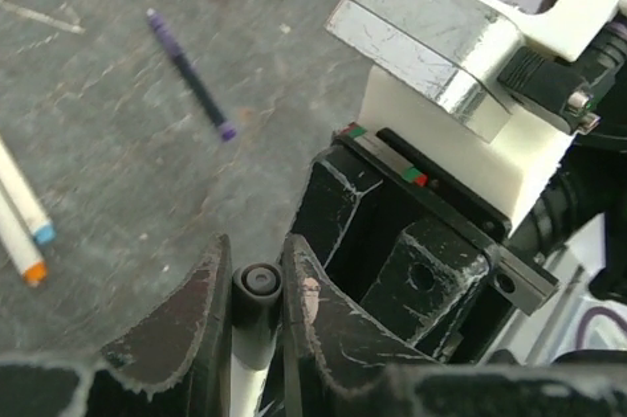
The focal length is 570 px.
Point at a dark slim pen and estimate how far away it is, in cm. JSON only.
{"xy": [162, 35], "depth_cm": 43.9}
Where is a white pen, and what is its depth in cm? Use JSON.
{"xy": [25, 257], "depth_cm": 30.4}
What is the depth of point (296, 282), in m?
0.108
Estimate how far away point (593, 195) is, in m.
0.218
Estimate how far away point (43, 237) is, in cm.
31.6
